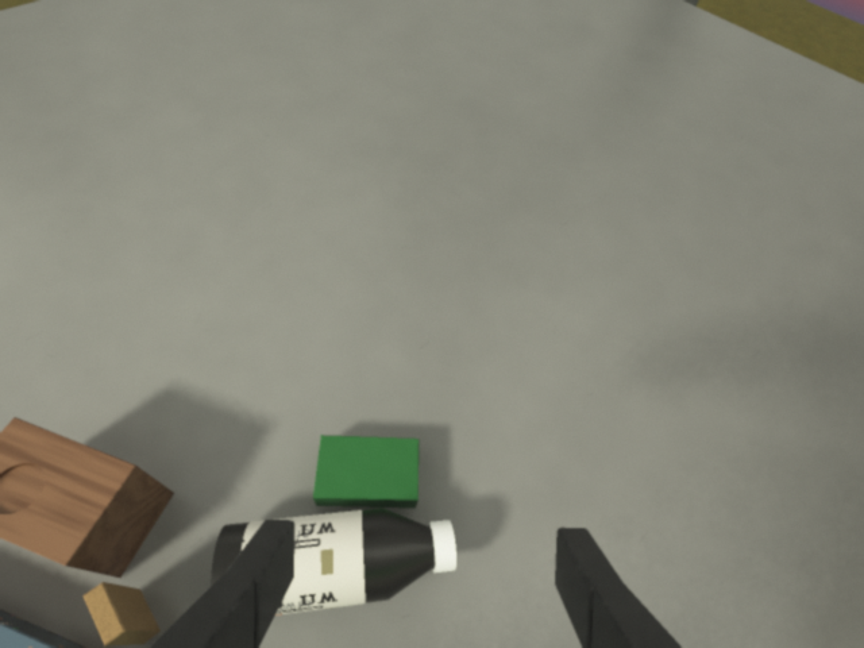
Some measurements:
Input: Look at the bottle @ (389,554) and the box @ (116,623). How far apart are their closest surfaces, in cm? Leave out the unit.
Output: 4
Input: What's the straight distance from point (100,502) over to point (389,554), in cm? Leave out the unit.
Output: 17
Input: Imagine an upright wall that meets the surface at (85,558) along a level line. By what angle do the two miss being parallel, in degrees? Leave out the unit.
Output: 0
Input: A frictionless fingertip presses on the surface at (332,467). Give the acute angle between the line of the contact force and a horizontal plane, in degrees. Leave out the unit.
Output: 90
